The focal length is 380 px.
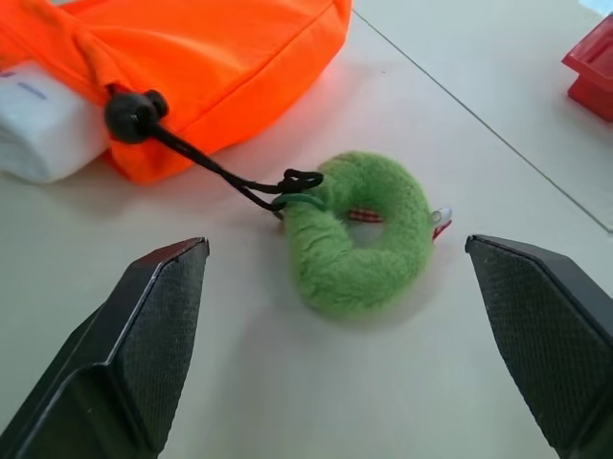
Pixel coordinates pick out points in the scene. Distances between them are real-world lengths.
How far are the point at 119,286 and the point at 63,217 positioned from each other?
9.1cm

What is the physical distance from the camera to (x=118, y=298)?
0.07 metres

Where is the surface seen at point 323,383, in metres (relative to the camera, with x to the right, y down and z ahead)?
(0.007, 0.050, 0.121)

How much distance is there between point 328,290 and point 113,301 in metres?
0.08

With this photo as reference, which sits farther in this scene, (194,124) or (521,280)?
(194,124)

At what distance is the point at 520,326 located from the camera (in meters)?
0.08

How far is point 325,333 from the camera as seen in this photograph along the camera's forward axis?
13.1cm

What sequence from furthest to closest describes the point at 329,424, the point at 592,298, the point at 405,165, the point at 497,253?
1. the point at 405,165
2. the point at 329,424
3. the point at 497,253
4. the point at 592,298

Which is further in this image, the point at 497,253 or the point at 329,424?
the point at 329,424

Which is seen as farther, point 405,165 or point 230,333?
point 405,165

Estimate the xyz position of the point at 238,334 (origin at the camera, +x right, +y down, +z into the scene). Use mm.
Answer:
(-21, 35, 125)

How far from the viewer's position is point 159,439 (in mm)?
68

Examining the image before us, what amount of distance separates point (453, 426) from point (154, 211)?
12.9 centimetres

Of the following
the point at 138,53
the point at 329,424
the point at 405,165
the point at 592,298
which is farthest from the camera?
the point at 405,165

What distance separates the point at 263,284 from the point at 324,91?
0.14 m

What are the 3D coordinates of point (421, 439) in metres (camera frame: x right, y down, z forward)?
(0.036, 0.064, 0.114)

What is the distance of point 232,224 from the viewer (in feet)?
0.50

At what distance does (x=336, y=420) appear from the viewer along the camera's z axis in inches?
4.55

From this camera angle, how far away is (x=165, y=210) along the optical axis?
15.0 cm

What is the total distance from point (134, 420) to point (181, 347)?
0.065 feet

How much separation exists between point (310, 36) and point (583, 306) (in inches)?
6.86

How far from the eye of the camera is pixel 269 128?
0.20m

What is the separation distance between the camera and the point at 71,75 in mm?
135
